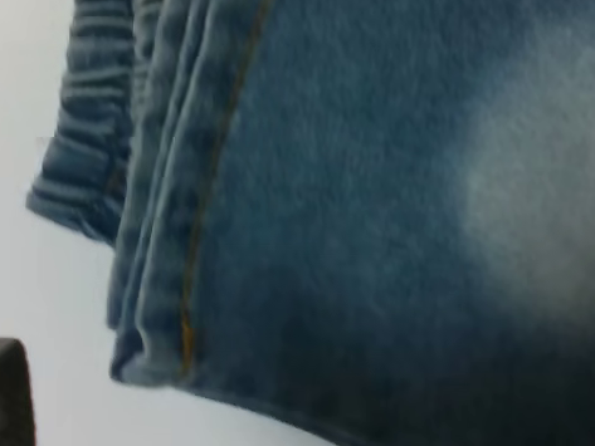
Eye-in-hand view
(1) Can you estimate how far the denim @ (396,147) is from point (492,357)?
Solution: Best guess: 0.076 metres.
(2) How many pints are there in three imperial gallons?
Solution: 24 pints
(3) Is the denim @ (396,147) less than 0.1 metres away from where the picture was taken?
Solution: No
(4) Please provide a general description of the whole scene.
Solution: A blue denim item with stitched seams and a gathered section lies on a pale, plain surface and fills most of the view. The image is somewhat blurry, and part of a dark object is visible at the left edge.
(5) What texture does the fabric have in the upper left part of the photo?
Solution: Gathered and ruffled
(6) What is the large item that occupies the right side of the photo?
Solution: It is a piece of blue denim fabric, apparently part of a garment.
(7) Give me the depth of point (103,112).
Solution: It's about 0.225 metres away.
(8) For this photo, is point (66,256) or point (400,58) closer to the camera?
Solution: Point (400,58) is in front.
